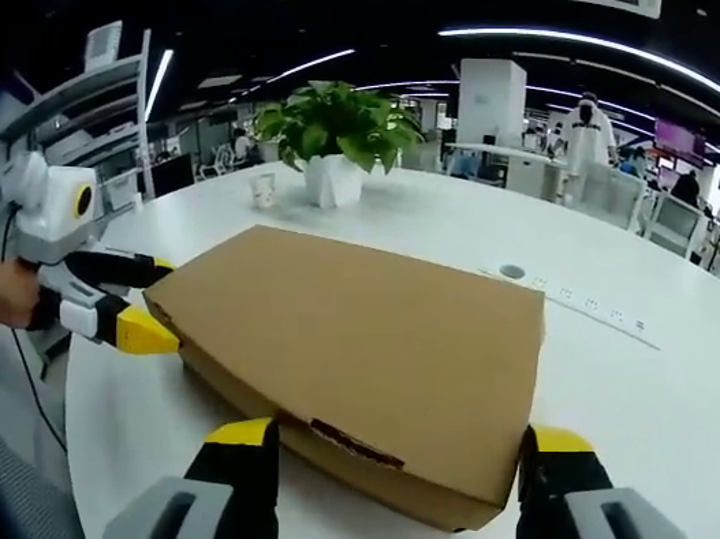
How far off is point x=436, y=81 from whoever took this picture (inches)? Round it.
About 202 inches.
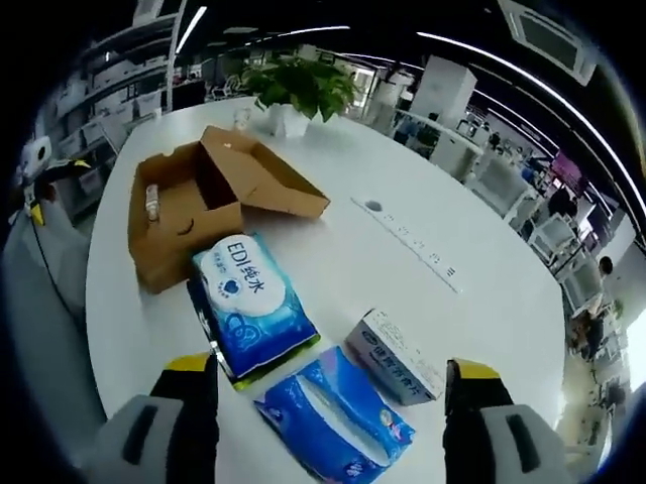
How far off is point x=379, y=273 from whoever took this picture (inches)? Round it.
About 13 inches.
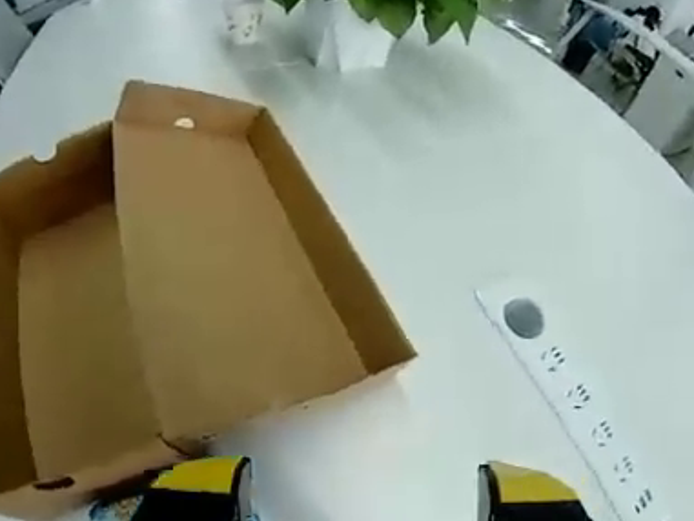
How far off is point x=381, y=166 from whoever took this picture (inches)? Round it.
About 16 inches.
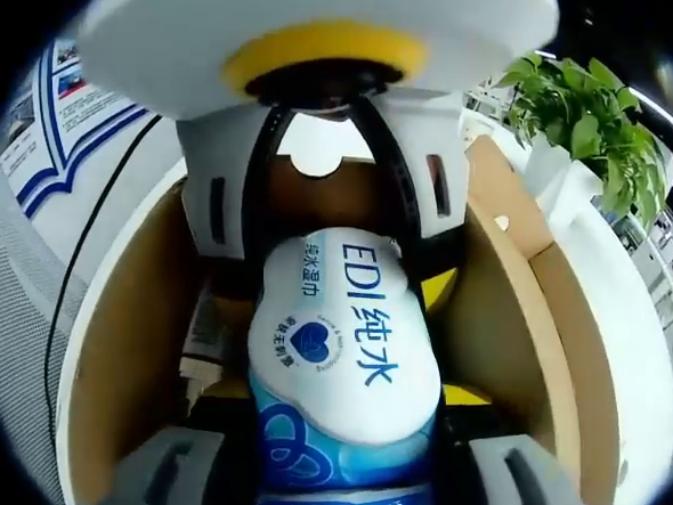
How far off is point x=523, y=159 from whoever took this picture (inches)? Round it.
About 21 inches.
